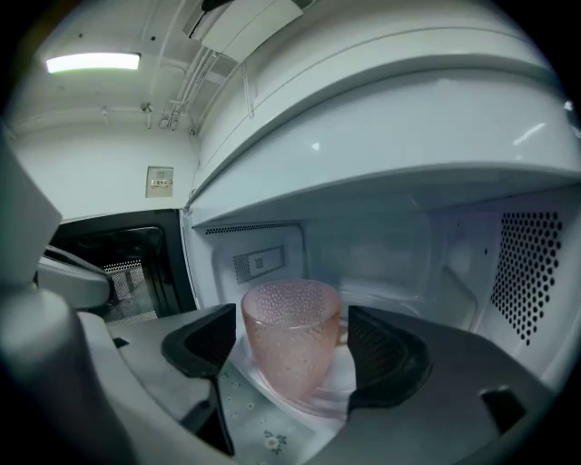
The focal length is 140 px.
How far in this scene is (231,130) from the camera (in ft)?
4.224

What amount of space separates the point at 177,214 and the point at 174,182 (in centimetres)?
261.9

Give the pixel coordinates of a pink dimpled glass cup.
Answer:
[292, 350]

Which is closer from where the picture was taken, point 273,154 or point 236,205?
point 273,154

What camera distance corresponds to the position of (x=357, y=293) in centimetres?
27.4

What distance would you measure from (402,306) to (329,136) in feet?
1.003

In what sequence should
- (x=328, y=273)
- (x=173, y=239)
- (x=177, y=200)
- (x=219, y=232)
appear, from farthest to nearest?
(x=177, y=200)
(x=328, y=273)
(x=219, y=232)
(x=173, y=239)

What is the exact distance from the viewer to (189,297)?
15.5 cm

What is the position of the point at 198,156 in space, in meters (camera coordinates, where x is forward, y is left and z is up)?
(2.053, 1.699, 1.483)

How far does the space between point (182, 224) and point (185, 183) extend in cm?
262.1

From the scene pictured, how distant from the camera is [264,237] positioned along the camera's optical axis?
0.929 feet

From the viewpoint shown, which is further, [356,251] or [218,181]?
[356,251]

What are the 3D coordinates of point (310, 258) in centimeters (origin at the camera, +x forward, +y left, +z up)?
(35.6, -5.4, -5.7)

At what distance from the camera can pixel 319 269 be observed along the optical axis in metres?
0.347

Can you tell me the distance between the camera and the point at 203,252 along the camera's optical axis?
0.164 metres

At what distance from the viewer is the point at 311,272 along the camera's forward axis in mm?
356

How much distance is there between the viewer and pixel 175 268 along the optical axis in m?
0.146

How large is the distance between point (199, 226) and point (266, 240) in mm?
150
